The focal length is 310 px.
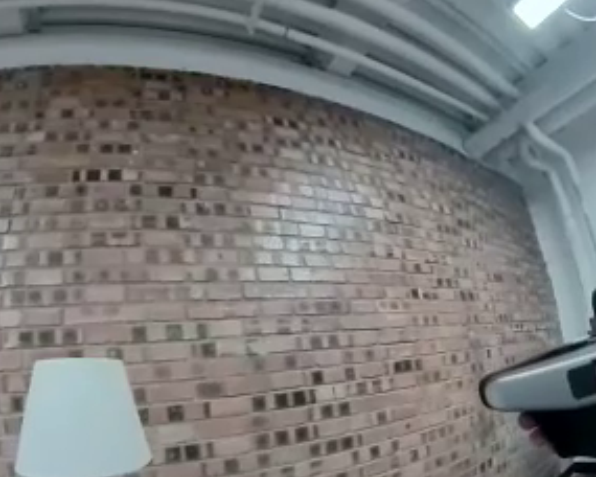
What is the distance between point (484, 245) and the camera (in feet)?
6.262

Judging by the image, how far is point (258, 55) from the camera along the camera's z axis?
5.406 feet

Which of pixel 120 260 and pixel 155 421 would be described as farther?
pixel 120 260

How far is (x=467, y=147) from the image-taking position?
7.728 ft

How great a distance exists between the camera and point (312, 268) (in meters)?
1.179

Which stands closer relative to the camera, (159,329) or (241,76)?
(159,329)

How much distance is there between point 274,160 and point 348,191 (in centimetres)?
35.2

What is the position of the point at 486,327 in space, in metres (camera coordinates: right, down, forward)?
(1.034, 0.417, 1.605)

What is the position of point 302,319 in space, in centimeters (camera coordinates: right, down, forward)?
(2.0, 27.1, 106.4)

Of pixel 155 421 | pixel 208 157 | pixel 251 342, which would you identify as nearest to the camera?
pixel 155 421

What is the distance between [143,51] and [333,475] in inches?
75.18

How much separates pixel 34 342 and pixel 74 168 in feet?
1.953

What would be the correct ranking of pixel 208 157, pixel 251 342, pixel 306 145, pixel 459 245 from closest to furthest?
pixel 251 342 → pixel 208 157 → pixel 306 145 → pixel 459 245

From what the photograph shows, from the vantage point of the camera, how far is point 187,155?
3.762 feet

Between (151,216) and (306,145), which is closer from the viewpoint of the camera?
(151,216)

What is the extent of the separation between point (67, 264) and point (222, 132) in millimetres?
786

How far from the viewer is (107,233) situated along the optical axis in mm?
876

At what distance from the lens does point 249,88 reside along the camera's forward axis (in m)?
1.489

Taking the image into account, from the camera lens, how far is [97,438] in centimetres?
29.6

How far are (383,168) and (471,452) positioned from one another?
144.1 centimetres

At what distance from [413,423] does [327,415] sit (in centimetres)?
42.5

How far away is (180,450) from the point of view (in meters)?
0.688

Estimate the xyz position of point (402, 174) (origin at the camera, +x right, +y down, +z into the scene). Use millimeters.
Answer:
(549, -346, 1742)
